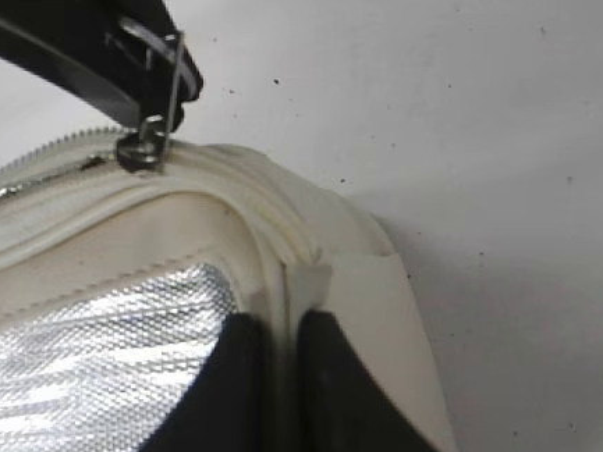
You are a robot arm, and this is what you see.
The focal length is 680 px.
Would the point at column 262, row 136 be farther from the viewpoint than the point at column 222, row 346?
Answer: yep
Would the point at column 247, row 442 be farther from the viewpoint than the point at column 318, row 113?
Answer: nope
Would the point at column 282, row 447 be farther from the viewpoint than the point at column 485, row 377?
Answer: nope
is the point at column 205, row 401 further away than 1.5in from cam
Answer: yep
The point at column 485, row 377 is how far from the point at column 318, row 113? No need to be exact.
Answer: 4in
